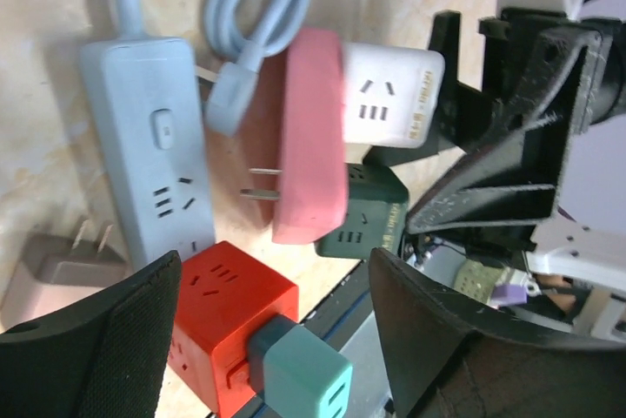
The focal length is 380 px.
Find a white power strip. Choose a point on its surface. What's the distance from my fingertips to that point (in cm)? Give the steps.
Where the fingertips would meet: at (277, 258), depth ≈ 14.9 cm
White power strip: at (139, 65), depth ≈ 15.4 cm
Ahead = object depth − fingertip depth = 15.4 − 14.9 = 0.5 cm
Right of the fingertips ≈ -5.7 cm
Down from the fingertips ≈ -7.8 cm
Straight-line distance = √(ahead² + right² + down²) = √(0.5² + (-5.7)² + (-7.8)²) = 9.7 cm
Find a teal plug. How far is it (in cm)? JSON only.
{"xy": [300, 370], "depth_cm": 16.3}
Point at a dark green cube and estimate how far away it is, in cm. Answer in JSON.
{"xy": [372, 228], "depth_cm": 22.9}
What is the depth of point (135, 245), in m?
0.193
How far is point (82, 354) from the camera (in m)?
0.069
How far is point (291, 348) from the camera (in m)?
0.171
